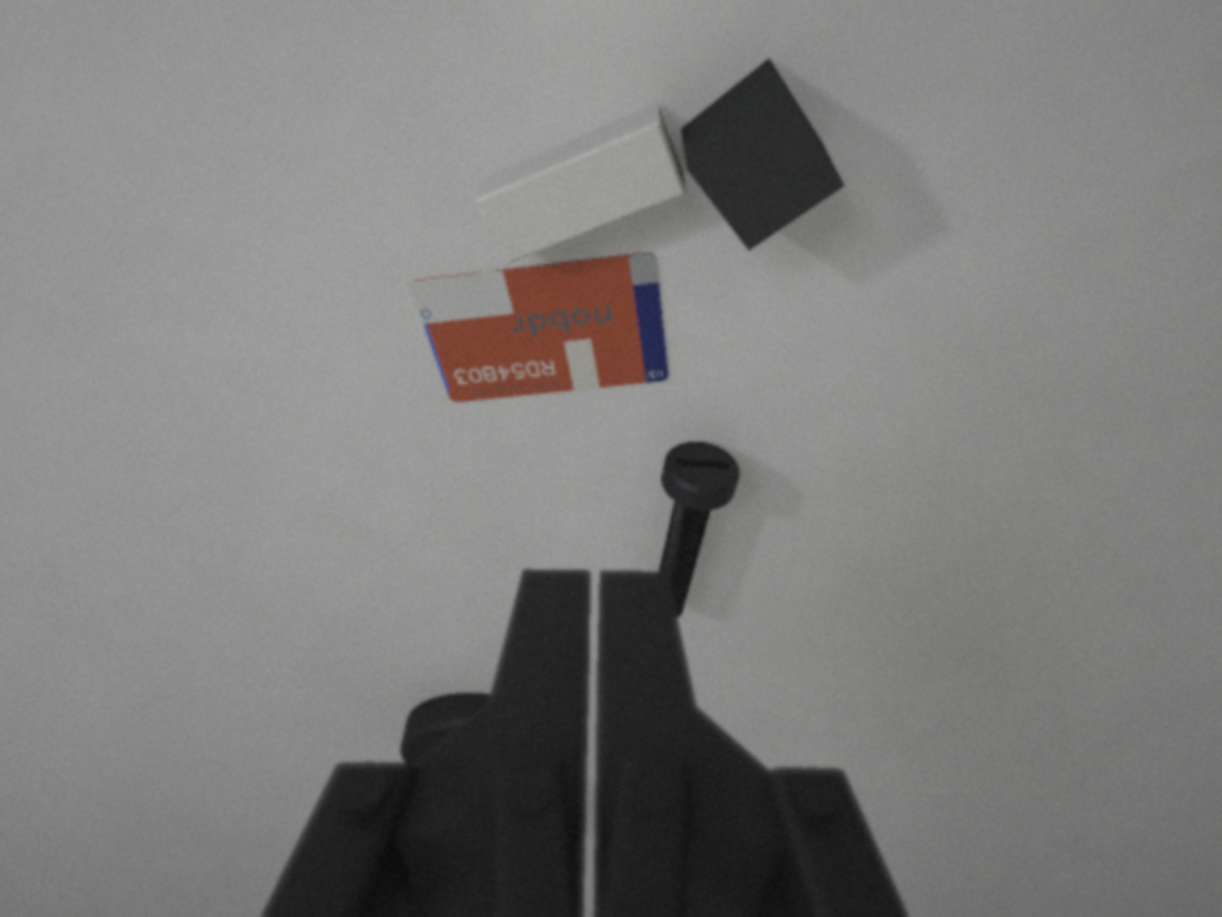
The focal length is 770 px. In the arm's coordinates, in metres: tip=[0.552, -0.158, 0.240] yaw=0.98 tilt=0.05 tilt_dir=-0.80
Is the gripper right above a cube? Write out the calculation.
Cube: pixel (758, 157)
Spot straight below the gripper: (609, 149)
Offset right in the picture ≈ 0.040 m
Offset up in the picture ≈ 0.004 m
Picture right, in the arm's axes = (cos(yaw), sin(yaw)) = (cos(0.98), sin(0.98)) = (0.557, 0.830)
Picture up, in the arm's axes = (-sin(yaw), cos(yaw)) = (-0.830, 0.557)
Move = offset right × picture right + offset up × picture up = 0.040 × (0.557, 0.830) + 0.004 × (-0.830, 0.557) = (0.019, 0.035) m
New position = tip + move = (0.552, -0.158) + (0.019, 0.035) = (0.571, -0.123) m
Length of the move = √(0.019² + 0.035²) = 0.040 m
Lined up (within 0.02 m)? 0.040 ≥ 0.02, so no
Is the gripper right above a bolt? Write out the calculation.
Bolt: pixel (695, 488)
Spot straight below the gripper: (609, 149)
Offset right in the picture ≈ 0.036 m
Offset up in the picture ≈ -0.122 m
Picture right, in the arm's axes = (cos(yaw), sin(yaw)) = (cos(0.98), sin(0.98)) = (0.557, 0.830)
Picture up, in the arm's axes = (-sin(yaw), cos(yaw)) = (-0.830, 0.557)
Move = offset right × picture right + offset up × picture up = 0.036 × (0.557, 0.830) + (-0.122) × (-0.830, 0.557) = (0.121, -0.038) m
New position = tip + move = (0.552, -0.158) + (0.121, -0.038) = (0.673, -0.196) m
Length of the move = √(0.121² + (-0.038)²) = 0.127 m
Lined up (within 0.02 m)? 0.127 ≥ 0.02, so no
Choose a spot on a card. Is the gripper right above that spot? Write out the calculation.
Card: pixel (547, 327)
Spot straight below the gripper: (609, 149)
Offset right in the picture ≈ -0.021 m
Offset up in the picture ≈ -0.071 m
Picture right, in the arm's axes = (cos(yaw), sin(yaw)) = (cos(0.98), sin(0.98)) = (0.557, 0.830)
Picture up, in the arm's axes = (-sin(yaw), cos(yaw)) = (-0.830, 0.557)
Move = offset right × picture right + offset up × picture up = -0.021 × (0.557, 0.830) + (-0.071) × (-0.830, 0.557) = (0.047, -0.057) m
New position = tip + move = (0.552, -0.158) + (0.047, -0.057) = (0.599, -0.215) m
Length of the move = √(0.047² + (-0.057)²) = 0.074 m
Lined up (within 0.02 m)? 0.074 ≥ 0.02, so no
